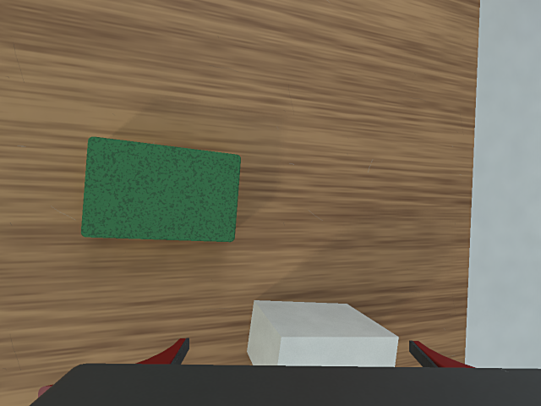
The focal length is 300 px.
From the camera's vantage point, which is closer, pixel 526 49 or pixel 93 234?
pixel 93 234

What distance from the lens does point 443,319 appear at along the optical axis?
0.335 metres

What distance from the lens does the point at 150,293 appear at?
240mm

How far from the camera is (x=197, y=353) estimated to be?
0.830 ft

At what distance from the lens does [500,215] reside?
128.0 cm

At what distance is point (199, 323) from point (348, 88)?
256 millimetres

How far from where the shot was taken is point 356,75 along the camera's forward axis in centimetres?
29.2

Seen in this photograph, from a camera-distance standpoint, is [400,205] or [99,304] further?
[400,205]

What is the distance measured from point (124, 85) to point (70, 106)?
0.135 ft

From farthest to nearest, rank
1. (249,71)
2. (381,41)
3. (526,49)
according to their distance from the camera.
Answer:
(526,49), (381,41), (249,71)

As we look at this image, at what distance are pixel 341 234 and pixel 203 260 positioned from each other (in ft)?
0.438

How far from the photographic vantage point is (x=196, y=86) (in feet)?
0.809

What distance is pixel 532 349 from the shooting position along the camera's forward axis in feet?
4.488

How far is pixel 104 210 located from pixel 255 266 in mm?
129

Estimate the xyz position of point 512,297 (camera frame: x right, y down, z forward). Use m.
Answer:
(1.071, 0.417, 1.318)

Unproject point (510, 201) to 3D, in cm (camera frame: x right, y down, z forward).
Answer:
(104.7, -0.6, 129.8)

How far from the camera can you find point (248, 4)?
258 mm
